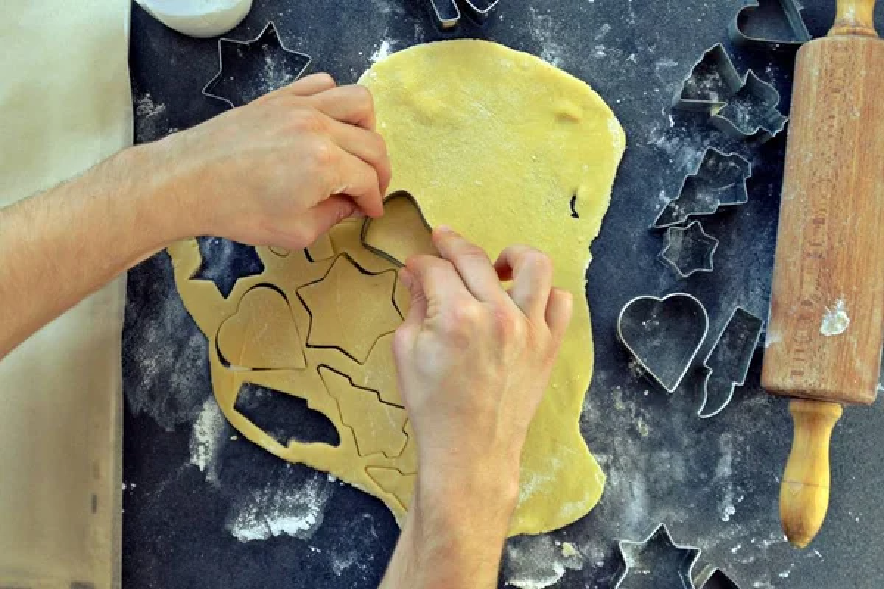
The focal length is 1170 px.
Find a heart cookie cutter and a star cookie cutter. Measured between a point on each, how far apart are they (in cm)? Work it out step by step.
Heart cookie cutter: pixel (663, 334), depth: about 68.3 cm
Star cookie cutter: pixel (254, 68), depth: about 69.7 cm
Offset in the image plane: about 28.8 cm
Depth offset = 69.7 - 68.3 = 1.4 cm
Distance = sqrt(offset in the image plane^2 + depth offset^2) = sqrt(28.8^2 + 1.4^2) = 28.8 cm
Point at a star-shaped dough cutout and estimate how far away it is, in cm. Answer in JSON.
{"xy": [351, 308], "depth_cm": 66.8}
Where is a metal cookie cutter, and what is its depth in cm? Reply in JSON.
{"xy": [731, 97], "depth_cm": 69.5}
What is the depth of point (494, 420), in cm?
58.0
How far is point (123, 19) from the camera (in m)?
0.694
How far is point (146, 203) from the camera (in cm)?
59.1
